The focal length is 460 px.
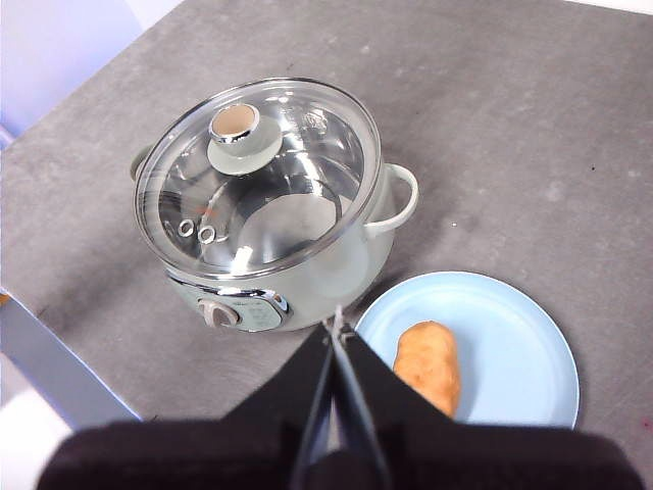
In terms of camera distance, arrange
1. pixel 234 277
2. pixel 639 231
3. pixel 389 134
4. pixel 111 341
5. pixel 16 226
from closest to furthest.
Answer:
pixel 234 277
pixel 639 231
pixel 111 341
pixel 389 134
pixel 16 226

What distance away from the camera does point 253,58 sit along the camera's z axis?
2.492 ft

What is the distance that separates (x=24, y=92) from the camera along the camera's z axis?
52.25 inches

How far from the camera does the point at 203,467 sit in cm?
5.3

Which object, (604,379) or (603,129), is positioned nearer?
(604,379)

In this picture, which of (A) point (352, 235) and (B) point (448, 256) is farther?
(B) point (448, 256)

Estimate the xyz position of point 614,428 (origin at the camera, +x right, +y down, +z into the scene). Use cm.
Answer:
(23.4, 15.4, 38.5)

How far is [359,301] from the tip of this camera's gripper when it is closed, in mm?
357

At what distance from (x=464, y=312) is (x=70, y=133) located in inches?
26.78

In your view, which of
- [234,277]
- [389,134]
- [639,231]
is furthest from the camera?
[389,134]

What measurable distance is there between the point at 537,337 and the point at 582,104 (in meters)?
0.32

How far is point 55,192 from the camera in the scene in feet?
2.24

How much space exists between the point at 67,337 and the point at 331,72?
0.51m

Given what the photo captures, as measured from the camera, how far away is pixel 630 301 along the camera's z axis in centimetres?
43.5

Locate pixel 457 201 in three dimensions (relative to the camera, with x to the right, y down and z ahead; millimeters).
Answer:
(142, -49, 533)

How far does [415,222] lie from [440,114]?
0.17m

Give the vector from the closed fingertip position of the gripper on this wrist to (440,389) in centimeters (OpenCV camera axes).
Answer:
(8.7, 9.4, 24.5)

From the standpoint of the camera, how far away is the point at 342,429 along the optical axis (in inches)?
4.19

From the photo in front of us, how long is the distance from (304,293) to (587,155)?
0.36m

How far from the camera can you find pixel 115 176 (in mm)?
677

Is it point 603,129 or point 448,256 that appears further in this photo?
point 603,129

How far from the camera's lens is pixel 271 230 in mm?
539

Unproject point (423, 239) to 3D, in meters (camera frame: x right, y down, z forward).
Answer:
(0.100, -0.005, 0.517)

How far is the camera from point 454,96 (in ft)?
2.04

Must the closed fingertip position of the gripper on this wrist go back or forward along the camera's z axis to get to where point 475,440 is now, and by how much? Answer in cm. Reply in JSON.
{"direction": "back", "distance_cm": 7.8}

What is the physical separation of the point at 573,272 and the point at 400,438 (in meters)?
0.46

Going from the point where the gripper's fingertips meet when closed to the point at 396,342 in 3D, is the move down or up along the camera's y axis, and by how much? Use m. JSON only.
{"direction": "down", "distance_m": 0.072}
